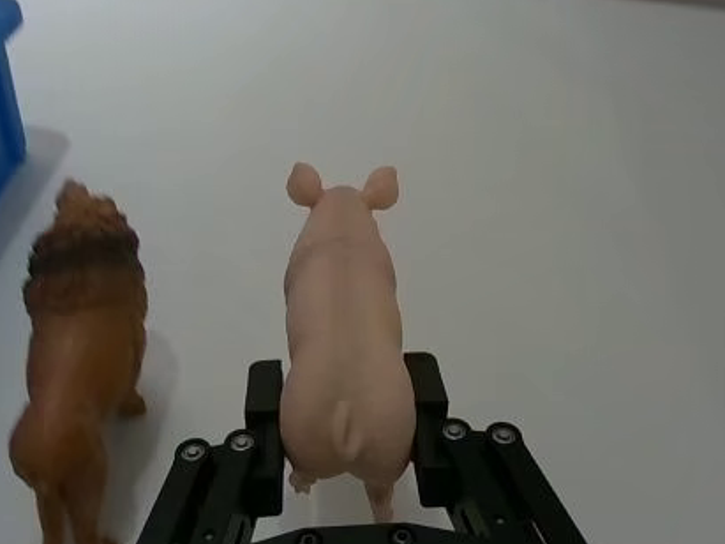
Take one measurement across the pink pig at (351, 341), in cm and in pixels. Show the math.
Real size ≈ 2.6 cm
Edge pixels: (288, 340), (401, 343)
Apparent size = √((401 − 288)² + (343 − 340)²) = 113 px
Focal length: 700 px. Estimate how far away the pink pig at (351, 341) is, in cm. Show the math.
Distance = focal length × real size / apparent size = 700 × 2.6 / 113 = 16.1 cm
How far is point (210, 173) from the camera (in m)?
0.322
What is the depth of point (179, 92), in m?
0.370
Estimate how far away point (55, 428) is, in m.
0.165
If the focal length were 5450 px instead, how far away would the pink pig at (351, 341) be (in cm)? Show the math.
Distance = focal length × real size / apparent size = 5450 × 2.6 / 113 = 125.4 cm
